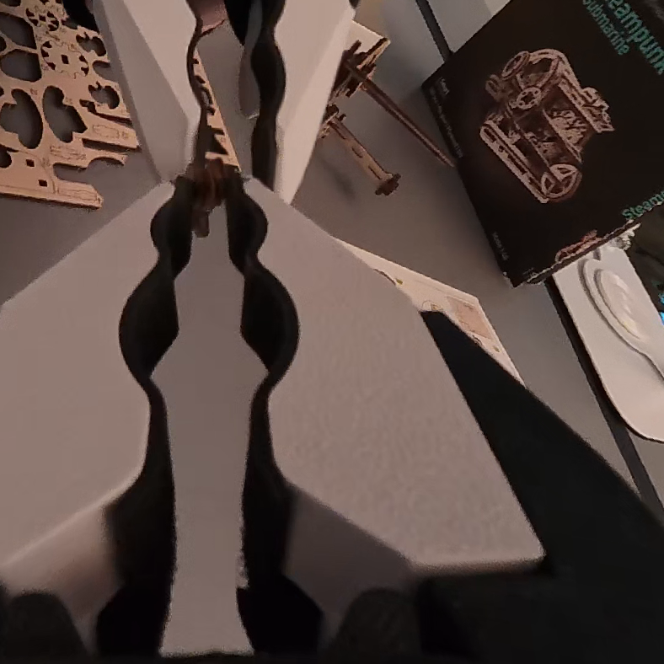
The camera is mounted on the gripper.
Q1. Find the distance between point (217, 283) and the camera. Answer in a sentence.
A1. The camera is separated from point (217, 283) by 29.2 centimeters.

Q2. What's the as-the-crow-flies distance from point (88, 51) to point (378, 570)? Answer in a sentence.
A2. Point (378, 570) lies at a distance from point (88, 51) of about 30.1 centimeters.

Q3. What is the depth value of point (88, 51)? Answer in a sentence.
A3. Point (88, 51) is at a depth of 29.6 centimeters.

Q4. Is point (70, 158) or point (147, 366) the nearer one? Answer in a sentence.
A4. Looking at point (70, 158) and point (147, 366), what sits nearer the lens is point (147, 366).

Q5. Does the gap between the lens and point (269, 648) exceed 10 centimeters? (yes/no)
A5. yes

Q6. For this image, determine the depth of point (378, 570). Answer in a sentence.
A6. Point (378, 570) sits 7.0 centimeters from the camera.

